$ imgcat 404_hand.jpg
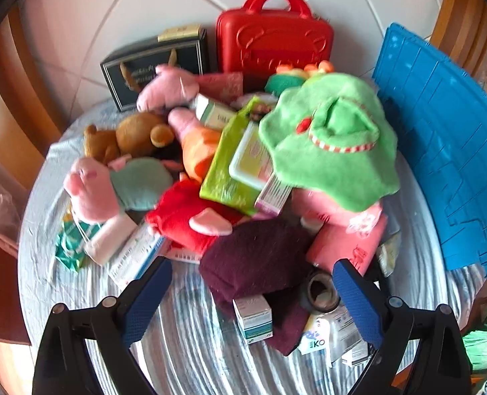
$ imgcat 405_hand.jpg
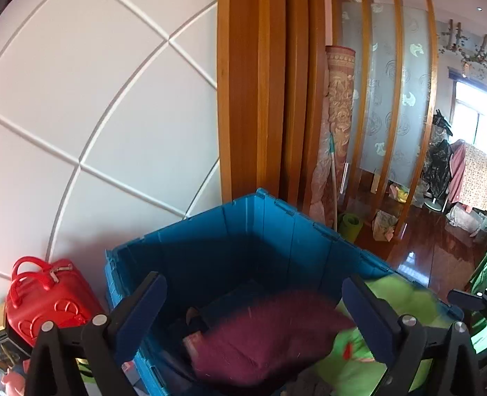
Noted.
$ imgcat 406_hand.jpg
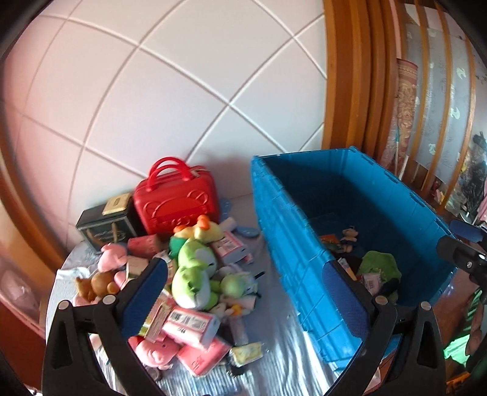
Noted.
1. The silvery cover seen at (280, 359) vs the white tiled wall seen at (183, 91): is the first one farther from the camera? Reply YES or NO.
NO
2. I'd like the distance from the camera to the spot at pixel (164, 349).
13.2 in
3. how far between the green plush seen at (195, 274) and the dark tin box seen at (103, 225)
17.8 in
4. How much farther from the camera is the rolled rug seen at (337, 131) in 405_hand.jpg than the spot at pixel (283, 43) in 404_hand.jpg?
24.4 in
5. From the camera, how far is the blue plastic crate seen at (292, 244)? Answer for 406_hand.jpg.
13.7 in
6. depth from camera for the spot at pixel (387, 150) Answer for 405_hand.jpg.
43.4 in
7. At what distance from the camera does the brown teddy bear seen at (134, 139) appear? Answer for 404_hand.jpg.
12.1 in
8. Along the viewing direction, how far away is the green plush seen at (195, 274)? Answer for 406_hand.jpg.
15.7 in
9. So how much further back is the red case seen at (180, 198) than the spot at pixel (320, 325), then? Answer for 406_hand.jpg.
13.2 in
